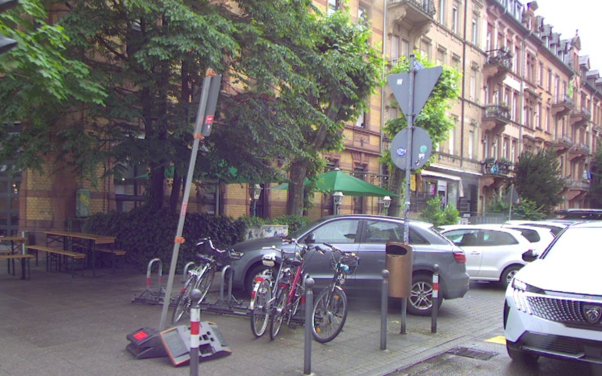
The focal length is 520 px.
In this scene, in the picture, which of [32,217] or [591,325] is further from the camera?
[32,217]

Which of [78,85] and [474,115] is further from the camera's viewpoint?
[474,115]

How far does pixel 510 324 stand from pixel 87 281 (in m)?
7.05

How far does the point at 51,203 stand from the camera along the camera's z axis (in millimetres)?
13130

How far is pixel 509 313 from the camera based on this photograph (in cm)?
578

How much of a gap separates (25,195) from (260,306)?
9926mm

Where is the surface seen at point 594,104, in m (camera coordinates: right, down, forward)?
(35.10, -9.53, 68.65)

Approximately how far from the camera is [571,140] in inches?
2326

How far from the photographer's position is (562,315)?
17.6 ft

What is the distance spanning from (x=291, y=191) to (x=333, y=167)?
3.79 meters

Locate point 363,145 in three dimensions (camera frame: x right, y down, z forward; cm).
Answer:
(286, -190, 2531)

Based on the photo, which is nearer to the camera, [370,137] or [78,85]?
[78,85]

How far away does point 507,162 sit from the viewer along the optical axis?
42.8m

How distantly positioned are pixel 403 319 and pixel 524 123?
42.4 m

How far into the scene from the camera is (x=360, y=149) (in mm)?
25182

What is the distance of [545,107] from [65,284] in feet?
168

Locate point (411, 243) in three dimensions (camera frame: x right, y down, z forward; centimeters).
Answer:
(181, 90, 890)

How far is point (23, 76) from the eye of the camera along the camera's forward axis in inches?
214

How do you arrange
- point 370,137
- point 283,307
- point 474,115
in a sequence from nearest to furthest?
1. point 283,307
2. point 370,137
3. point 474,115

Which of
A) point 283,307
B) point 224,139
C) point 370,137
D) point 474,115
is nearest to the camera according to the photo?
point 283,307

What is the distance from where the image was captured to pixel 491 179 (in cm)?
3869

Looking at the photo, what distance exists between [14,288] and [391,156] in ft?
20.9

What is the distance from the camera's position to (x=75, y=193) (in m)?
13.2
